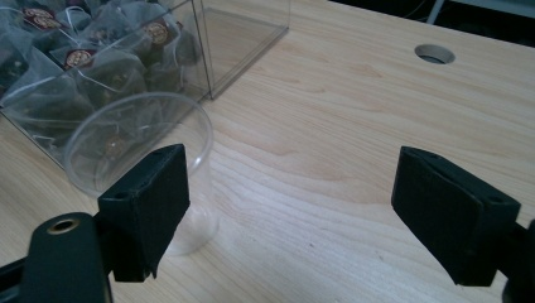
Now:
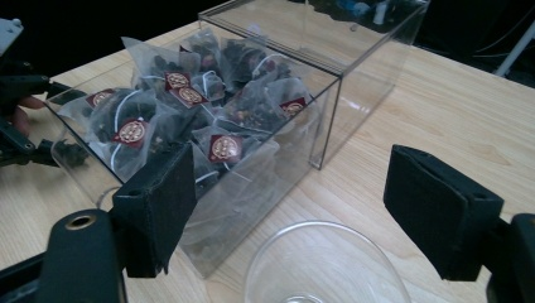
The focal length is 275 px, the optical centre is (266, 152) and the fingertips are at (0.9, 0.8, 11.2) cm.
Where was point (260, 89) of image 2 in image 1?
[113, 9]
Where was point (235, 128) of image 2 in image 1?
[94, 46]
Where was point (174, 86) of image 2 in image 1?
[30, 16]
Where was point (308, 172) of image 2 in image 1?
[200, 102]
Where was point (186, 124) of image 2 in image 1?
[44, 48]
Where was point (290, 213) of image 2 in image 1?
[184, 138]
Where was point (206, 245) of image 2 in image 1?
[79, 153]
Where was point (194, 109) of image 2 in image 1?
[50, 32]
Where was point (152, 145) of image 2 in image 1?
[11, 69]
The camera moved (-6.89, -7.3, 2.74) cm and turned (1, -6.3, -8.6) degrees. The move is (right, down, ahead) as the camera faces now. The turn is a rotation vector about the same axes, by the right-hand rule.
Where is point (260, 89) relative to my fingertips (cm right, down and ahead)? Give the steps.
Match in image 1: (113, 9)
Lens distortion: small
Without the rotation = (113, 9) rotated by (-1, 6.3, 8.6) degrees = (172, 4)
Disparity in x = 172 − 260 = -88 px
Pixels from centre = 172 − 266 = -94 px
Depth = (focal length × move right − pixels from centre × move ahead) / disparity = (275 × (-6.89) − (-94) × 2.74) / (-88) = (-1894.75 − (-257.56)) / (-88) = -1637.19 / (-88) = 18.6 cm
Right of the camera = (x − centre x) × depth / focal length = (260 − 266) × 18.6 / 275 = -0.4 cm
Down from the camera = (y − centre y) × depth / focal length = (89 − 152) × 18.6 / 275 = -4.3 cm
From the fingertips = (right, down, depth) − fingertips = (-0.4, -4.3, 18.6) − (0.9, 0.8, 11.2) = (-1.3, -5.1, 7.4) cm
Between the fingers? no
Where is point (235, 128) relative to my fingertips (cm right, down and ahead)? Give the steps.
Match in image 1: (94, 46)
Lens distortion: small
Without the rotation = (94, 46) rotated by (-1, 6.3, 8.6) degrees = (150, 36)
Disparity in y = 36 − 128 = -92 px
Pixels from centre = 36 − 152 = -116 px
Depth = (focal length × move down − pixels from centre × move ahead) / disparity = (275 × (-7.3) − (-116) × 2.74) / (-92) = (-2007.5 − (-317.84)) / (-92) = -1689.66 / (-92) = 18.4 cm
Right of the camera = (x − centre x) × depth / focal length = (235 − 266) × 18.4 / 275 = -2.1 cm
Down from the camera = (y − centre y) × depth / focal length = (128 − 152) × 18.4 / 275 = -1.6 cm
From the fingertips = (right, down, depth) − fingertips = (-2.1, -1.6, 18.4) − (0.9, 0.8, 11.2) = (-3.0, -2.4, 7.2) cm
Between the fingers? no
